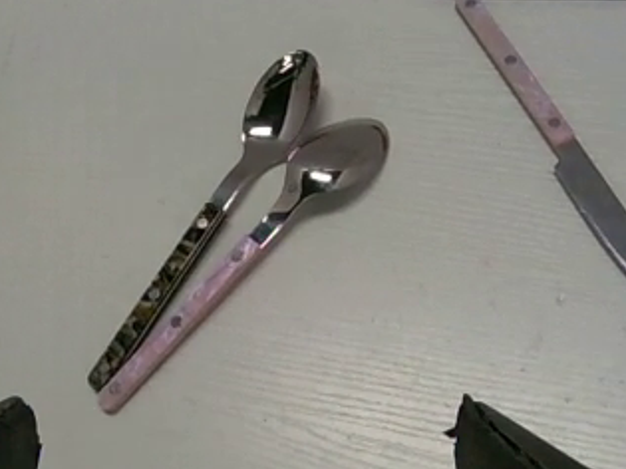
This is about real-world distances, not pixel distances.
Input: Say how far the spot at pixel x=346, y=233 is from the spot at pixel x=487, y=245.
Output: 7 cm
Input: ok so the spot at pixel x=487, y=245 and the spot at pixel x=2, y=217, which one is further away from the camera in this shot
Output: The spot at pixel x=2, y=217
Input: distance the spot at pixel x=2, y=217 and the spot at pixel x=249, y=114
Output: 16 cm
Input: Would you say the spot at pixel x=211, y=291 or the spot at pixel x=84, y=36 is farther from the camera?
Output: The spot at pixel x=84, y=36
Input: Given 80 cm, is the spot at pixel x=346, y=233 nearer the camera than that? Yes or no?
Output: Yes
